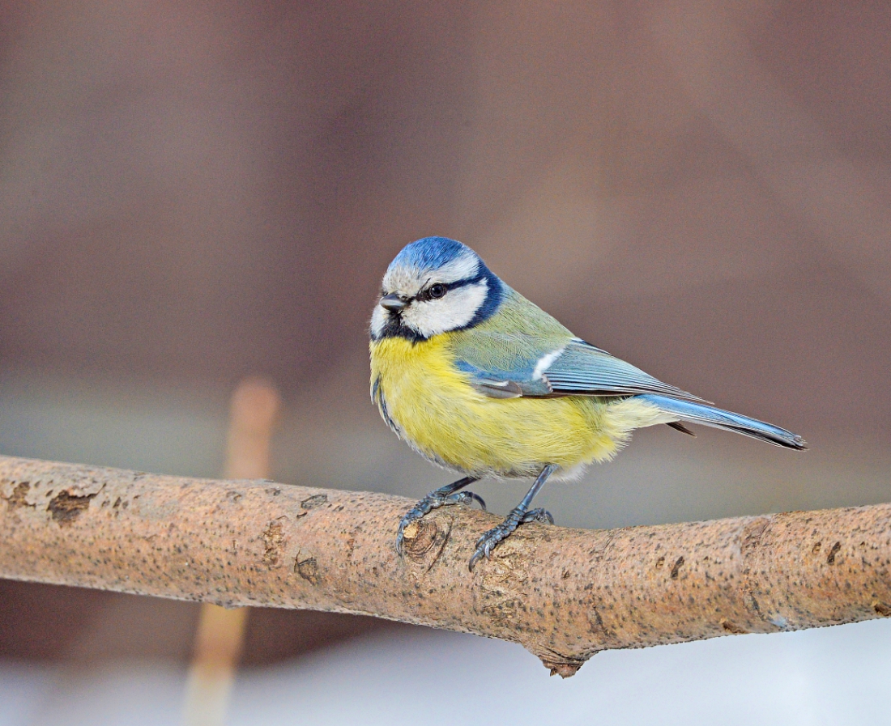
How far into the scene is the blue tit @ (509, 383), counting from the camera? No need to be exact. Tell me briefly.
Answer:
About 12 inches.
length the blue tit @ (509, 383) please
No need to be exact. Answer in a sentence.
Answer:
It's about 4 inches long.
